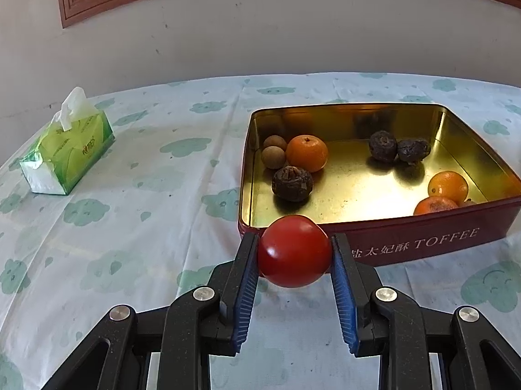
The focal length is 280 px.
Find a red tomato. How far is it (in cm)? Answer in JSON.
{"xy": [295, 251], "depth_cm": 10.6}
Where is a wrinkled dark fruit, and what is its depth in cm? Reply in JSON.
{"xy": [290, 183], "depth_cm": 25.0}
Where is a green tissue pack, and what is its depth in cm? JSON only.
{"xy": [77, 136], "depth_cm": 29.5}
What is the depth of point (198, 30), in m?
0.62
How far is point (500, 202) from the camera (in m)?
0.17
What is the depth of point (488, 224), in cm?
18.5
